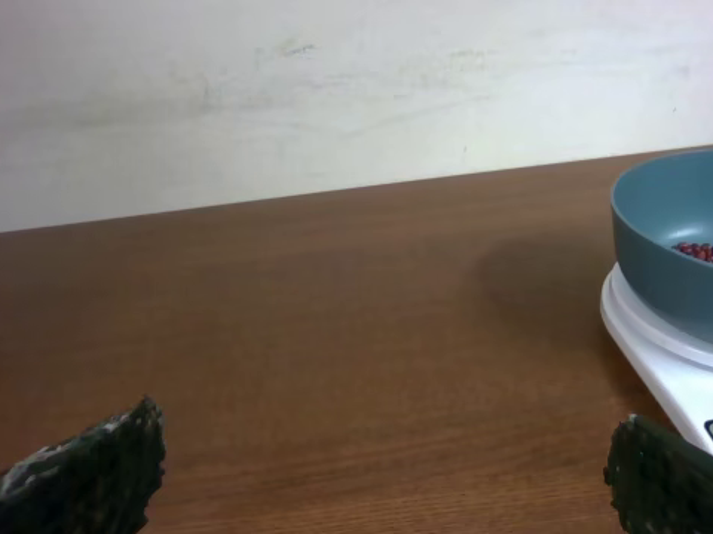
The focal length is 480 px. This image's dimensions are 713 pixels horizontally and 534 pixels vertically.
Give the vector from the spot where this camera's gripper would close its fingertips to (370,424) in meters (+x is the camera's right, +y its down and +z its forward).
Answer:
(0.002, 0.064, 0.202)

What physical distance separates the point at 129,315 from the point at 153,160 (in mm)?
231

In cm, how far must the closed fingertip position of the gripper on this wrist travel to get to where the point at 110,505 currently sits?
4.9

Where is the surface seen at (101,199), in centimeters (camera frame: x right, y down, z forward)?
(-31.2, -8.3, 61.8)

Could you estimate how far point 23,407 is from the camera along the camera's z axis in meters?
0.36

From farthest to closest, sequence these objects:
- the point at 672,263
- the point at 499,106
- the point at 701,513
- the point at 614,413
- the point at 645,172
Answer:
the point at 499,106, the point at 645,172, the point at 614,413, the point at 672,263, the point at 701,513

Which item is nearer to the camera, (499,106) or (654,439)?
(654,439)

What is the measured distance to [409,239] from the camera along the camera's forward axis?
48.5 cm

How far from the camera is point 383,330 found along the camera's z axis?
0.37 meters

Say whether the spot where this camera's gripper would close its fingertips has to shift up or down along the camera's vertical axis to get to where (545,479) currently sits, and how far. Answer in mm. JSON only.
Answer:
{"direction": "down", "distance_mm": 80}

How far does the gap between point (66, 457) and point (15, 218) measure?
0.68m

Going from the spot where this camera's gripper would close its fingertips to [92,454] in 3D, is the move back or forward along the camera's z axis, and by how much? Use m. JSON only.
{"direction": "back", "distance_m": 0.018}

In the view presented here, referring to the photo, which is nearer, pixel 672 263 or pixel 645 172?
pixel 672 263

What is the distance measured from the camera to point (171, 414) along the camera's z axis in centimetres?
33.1

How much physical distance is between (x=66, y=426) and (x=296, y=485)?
17.4cm

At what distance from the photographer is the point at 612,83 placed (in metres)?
0.55

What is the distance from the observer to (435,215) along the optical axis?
52.2cm

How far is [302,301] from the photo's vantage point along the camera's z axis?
0.42m

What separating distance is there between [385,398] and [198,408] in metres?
0.13

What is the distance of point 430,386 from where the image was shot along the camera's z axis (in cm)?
31.7

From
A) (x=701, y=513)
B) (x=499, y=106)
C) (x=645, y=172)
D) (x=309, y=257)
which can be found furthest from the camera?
(x=499, y=106)

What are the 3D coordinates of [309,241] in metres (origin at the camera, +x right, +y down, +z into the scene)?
(-0.048, -0.027, 0.511)

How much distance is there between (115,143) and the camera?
0.58 meters

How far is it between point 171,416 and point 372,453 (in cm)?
14.1

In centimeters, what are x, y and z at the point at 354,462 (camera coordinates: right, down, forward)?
(-0.1, 11.2, 27.7)

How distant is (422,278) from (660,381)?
0.21 meters

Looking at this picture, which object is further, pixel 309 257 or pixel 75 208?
pixel 75 208
